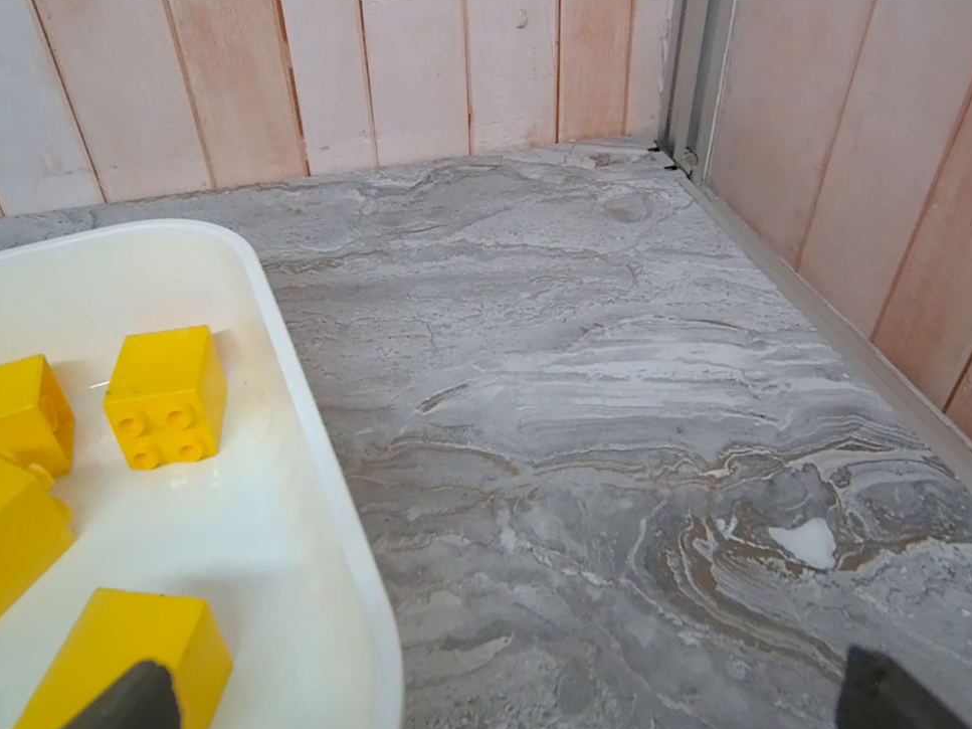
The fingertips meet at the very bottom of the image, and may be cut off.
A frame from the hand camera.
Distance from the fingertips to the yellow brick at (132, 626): 12.7 cm.
